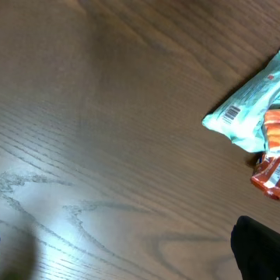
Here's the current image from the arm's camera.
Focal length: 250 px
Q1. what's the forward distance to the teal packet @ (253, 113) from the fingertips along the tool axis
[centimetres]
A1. 18.5

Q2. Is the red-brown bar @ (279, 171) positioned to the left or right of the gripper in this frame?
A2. right

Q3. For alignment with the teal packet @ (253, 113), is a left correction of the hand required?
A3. nope

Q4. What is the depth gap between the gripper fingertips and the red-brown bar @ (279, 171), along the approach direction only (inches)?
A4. 7.2

